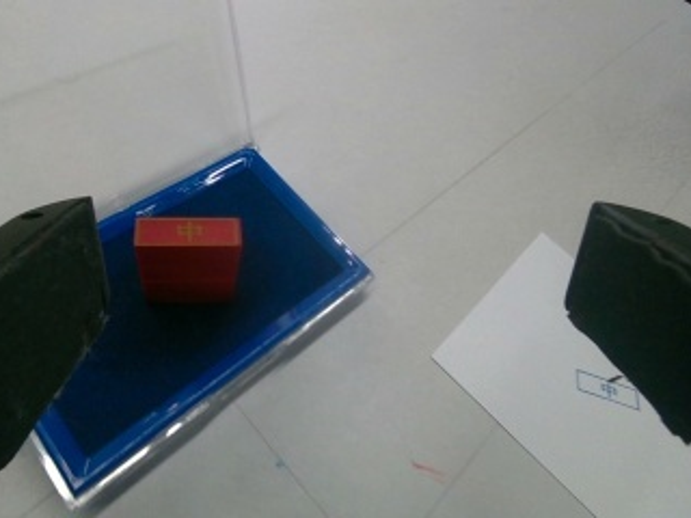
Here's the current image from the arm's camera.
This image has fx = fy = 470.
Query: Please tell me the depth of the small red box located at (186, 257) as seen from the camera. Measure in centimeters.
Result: Approx. 14.5 centimeters
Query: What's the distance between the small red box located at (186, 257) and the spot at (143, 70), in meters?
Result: Approx. 0.157 meters
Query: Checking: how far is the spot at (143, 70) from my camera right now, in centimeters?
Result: Approx. 24.7 centimeters
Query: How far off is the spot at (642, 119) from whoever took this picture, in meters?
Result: Approx. 0.345 meters
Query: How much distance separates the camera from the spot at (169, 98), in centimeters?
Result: Approx. 24.2 centimeters
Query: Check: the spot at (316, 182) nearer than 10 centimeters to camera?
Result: No
